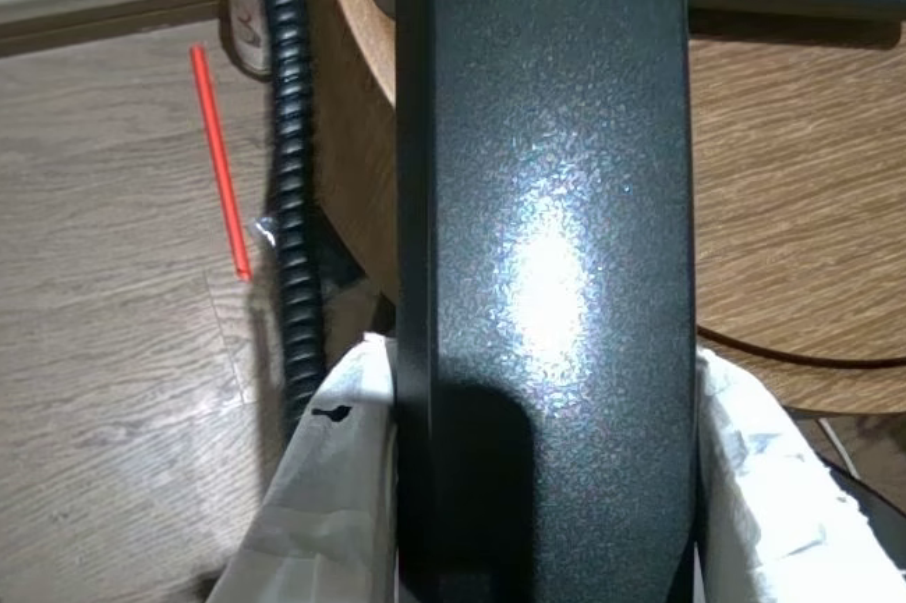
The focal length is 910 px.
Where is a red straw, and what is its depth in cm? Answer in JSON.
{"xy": [204, 77], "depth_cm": 87.4}
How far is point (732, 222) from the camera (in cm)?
31.9
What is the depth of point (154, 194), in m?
0.854
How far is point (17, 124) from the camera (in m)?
0.831
